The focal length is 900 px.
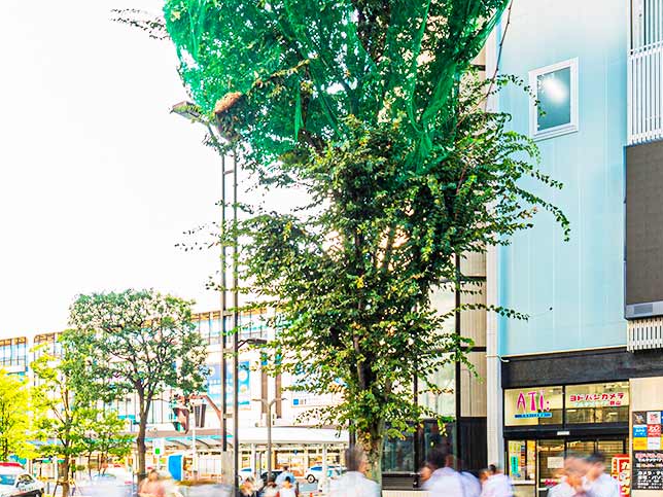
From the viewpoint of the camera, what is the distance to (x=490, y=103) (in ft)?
111

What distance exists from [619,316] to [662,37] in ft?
28.3

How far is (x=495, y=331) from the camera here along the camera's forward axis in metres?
32.3

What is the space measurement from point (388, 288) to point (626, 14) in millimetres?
16567

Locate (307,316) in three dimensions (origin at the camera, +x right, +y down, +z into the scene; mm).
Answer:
(-543, 1459, 19100)

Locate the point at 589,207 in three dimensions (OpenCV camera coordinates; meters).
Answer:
(8.12, -1.21, 30.08)

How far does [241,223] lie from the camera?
64.7 ft

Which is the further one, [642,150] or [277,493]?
[642,150]

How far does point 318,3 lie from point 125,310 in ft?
124

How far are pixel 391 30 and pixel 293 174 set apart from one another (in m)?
3.56

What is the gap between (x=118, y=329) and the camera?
175ft

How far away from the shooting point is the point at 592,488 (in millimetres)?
9595

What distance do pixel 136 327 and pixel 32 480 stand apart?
468 inches

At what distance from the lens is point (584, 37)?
31.3 meters

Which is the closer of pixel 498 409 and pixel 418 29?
pixel 418 29

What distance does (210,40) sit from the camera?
1927 centimetres

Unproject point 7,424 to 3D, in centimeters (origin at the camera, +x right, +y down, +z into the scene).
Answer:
(-1781, 965, 4759)

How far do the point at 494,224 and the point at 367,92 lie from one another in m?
4.07

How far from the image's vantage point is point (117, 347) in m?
53.5

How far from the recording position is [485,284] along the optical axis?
32972mm

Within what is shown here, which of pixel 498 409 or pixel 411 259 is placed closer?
pixel 411 259
